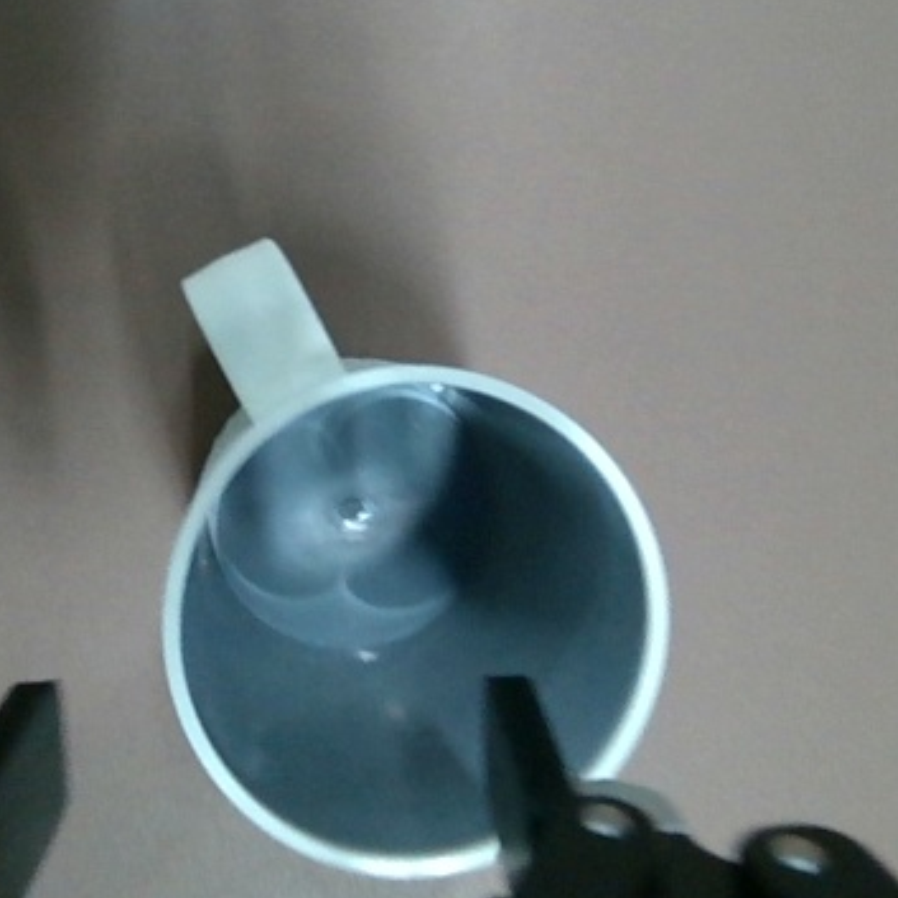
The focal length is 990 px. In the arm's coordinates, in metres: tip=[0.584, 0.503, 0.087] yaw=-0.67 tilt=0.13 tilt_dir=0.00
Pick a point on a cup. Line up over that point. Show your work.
Cup: pixel (413, 609)
Where the gripper would land: (261, 598)
Gap right in the picture ~ 0.036 m
Gap up in the picture ~ -0.003 m
Picture right, in the arm's axes = (cos(yaw), sin(yaw)) = (cos(-0.67), sin(-0.67)) = (0.784, -0.621)
Picture up, in the arm's axes = (-sin(yaw), cos(yaw)) = (0.621, 0.784)
Move = gap right * picture right + gap up * picture up = 0.036 * (0.784, -0.621) + (-0.003) * (0.621, 0.784) = (0.026, -0.025) m
Target = tip + move = (0.584, 0.503) + (0.026, -0.025) = (0.610, 0.478) m
Distance to move = sqrt(0.026**2 + (-0.025)**2) = 0.036 m
Lined up before moving (within 0.02 m)? 0.036 >= 0.02, so no
